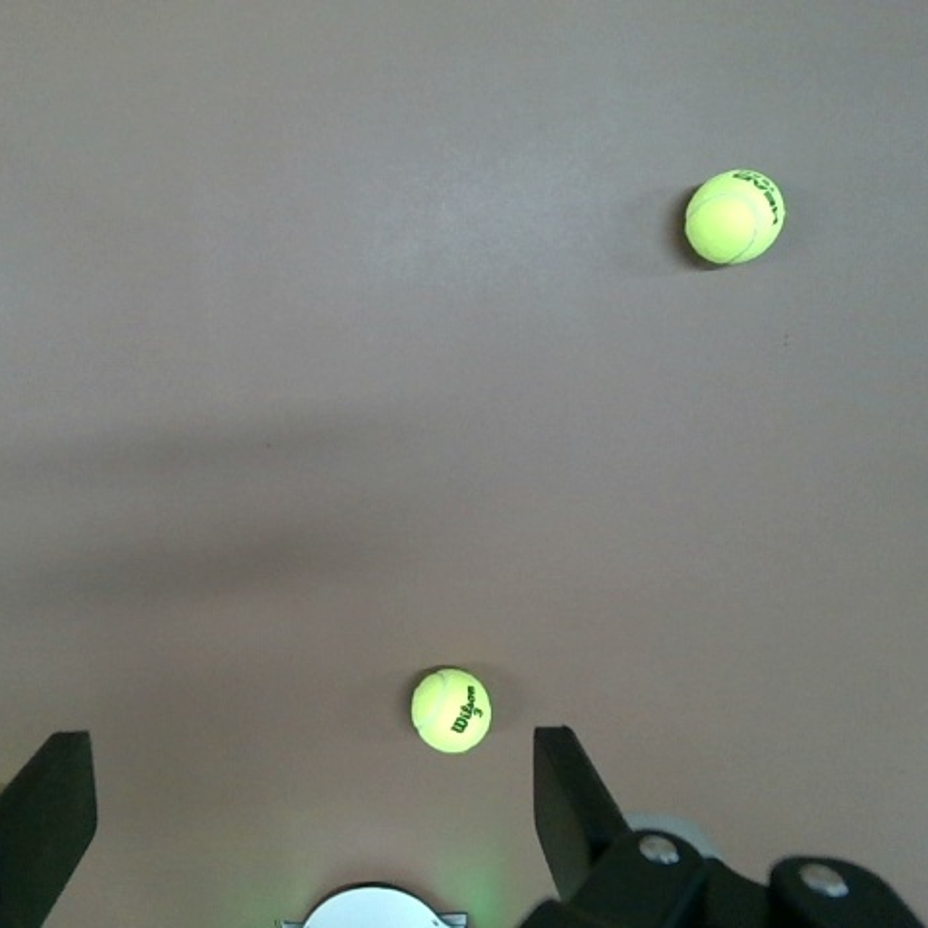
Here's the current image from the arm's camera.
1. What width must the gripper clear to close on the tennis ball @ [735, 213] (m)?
The tennis ball @ [735, 213]: about 0.066 metres.
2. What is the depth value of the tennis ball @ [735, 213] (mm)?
Approximately 537 millimetres.
